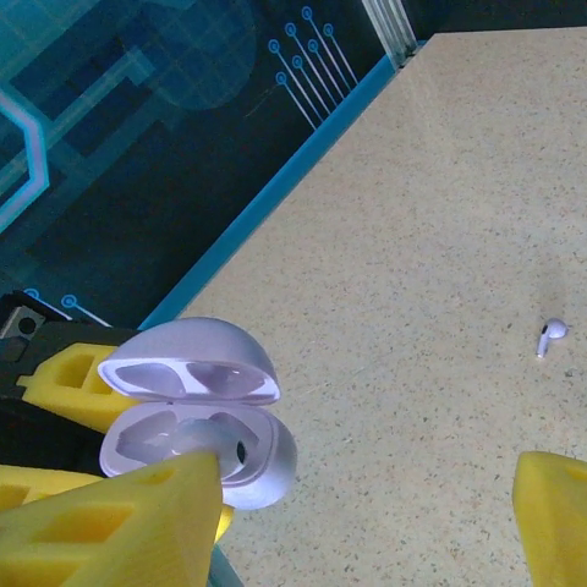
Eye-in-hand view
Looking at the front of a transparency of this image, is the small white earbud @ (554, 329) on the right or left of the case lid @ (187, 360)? right
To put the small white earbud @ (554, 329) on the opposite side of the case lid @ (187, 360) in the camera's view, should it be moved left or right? left
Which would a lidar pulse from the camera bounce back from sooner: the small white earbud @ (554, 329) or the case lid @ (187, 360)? the case lid
